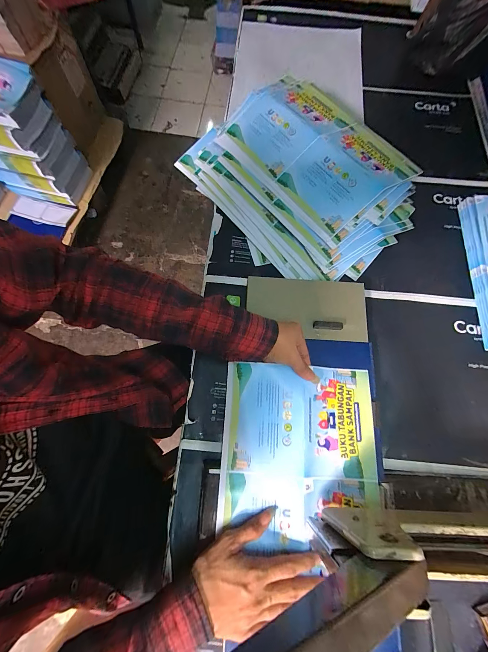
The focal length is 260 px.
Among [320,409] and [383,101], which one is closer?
[320,409]

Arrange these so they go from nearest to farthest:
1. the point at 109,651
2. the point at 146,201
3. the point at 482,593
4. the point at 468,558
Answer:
1. the point at 109,651
2. the point at 468,558
3. the point at 482,593
4. the point at 146,201

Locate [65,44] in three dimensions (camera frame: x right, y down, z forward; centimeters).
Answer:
(-86.1, -135.4, 123.0)

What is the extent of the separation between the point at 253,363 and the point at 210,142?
18.27 inches

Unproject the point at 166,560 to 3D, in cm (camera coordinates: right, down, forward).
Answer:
(-10.4, 31.5, 34.3)

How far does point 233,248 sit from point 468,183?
0.54 metres

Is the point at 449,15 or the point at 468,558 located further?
the point at 449,15

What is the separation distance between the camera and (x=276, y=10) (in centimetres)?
74.7

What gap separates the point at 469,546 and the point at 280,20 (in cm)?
124.3

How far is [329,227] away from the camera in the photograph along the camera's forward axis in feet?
1.44

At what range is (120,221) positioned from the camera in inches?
60.21

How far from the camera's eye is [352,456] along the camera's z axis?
36.5cm

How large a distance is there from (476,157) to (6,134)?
5.110 feet

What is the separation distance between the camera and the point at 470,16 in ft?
1.87

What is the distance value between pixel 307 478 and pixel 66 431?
13.77 inches

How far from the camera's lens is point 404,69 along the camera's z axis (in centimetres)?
68.1

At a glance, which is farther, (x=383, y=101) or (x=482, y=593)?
(x=383, y=101)

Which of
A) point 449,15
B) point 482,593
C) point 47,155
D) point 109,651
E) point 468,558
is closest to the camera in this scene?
point 109,651

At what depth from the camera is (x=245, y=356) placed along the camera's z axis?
341mm

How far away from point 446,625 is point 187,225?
63.86 inches

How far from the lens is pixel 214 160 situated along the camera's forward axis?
52.1cm

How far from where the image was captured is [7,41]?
98.7cm

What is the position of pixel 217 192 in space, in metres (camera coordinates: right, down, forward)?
(-0.054, -0.271, 0.519)
